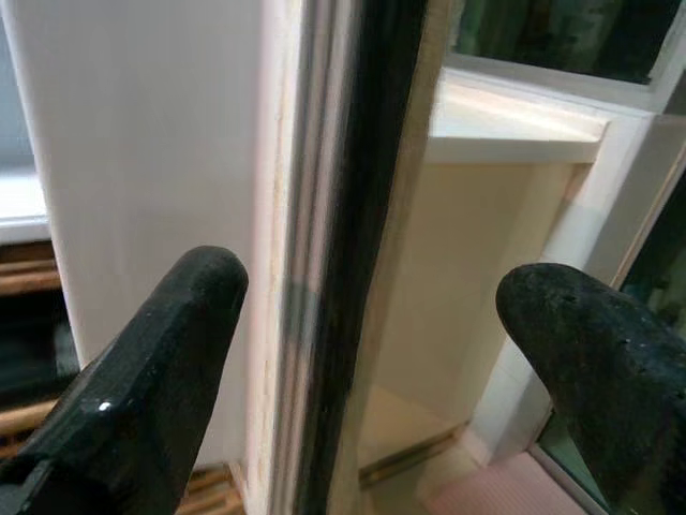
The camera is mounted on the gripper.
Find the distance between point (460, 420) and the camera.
914 millimeters
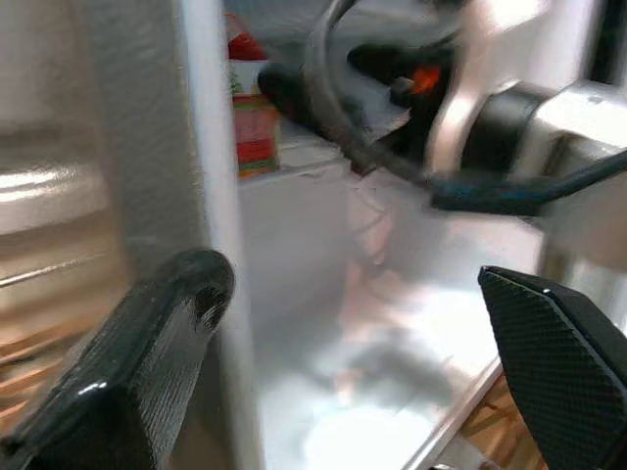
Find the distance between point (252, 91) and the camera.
220 millimeters
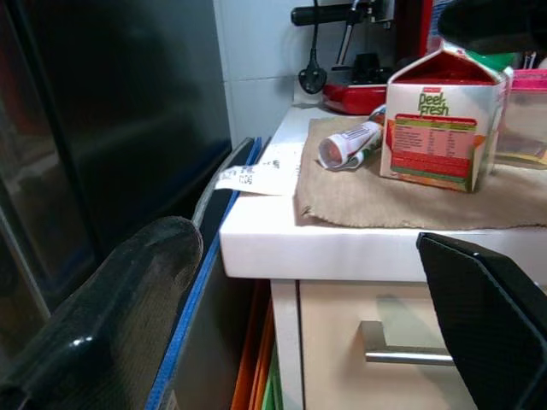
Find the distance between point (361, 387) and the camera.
278 millimeters
